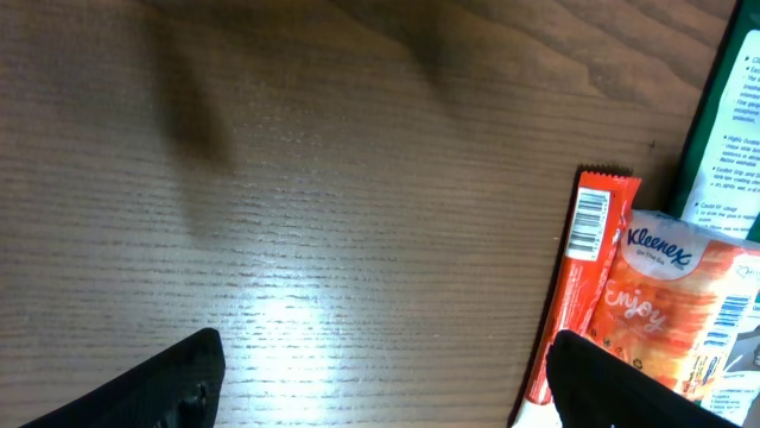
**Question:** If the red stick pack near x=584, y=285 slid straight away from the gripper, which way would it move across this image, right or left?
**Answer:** right

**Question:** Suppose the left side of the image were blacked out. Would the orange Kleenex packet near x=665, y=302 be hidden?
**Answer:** no

